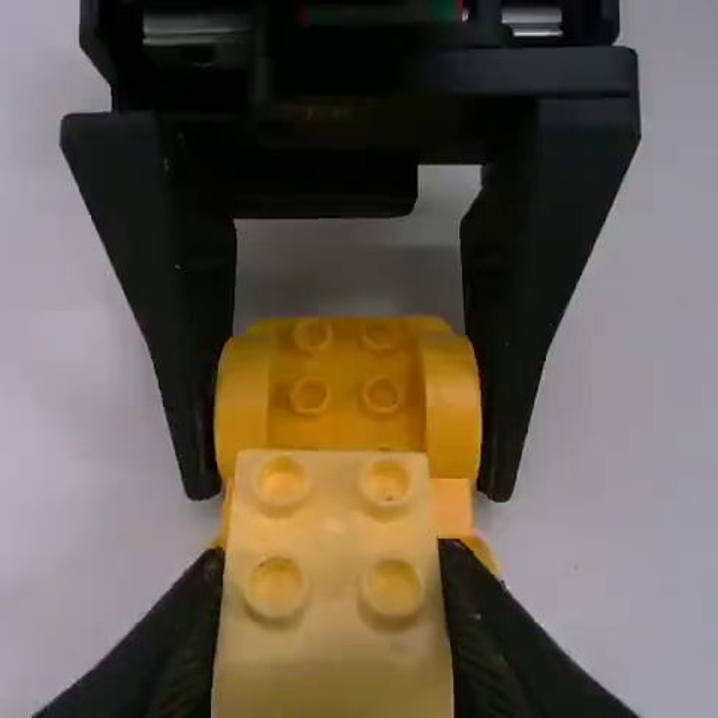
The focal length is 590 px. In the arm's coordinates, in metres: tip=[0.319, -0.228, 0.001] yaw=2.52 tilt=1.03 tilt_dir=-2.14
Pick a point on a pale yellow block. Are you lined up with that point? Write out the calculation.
Pale yellow block: at (332, 575)
Where the gripper would land if lowered straight down: (334, 576)
Error right in the image ≈ 0.000 m
Error up in the image ≈ -0.002 m
Image right, in the arm's axes = (cos(yaw), sin(yaw)) = (cos(2.52), sin(2.52)) = (-0.813, 0.582)
Image up, in the arm's axes = (-sin(yaw), cos(yaw)) = (-0.582, -0.813)
Move = error right × image right + error up × image up = 0.000 × (-0.813, 0.582) + (-0.002) × (-0.582, -0.813) = (0.001, 0.002) m
Goal = tip + move = (0.319, -0.228) + (0.001, 0.002) = (0.320, -0.226) m
Distance to move = √(0.001² + 0.002²) = 0.002 m
Lined up (within 0.02 m)? 0.002 < 0.02, so yes
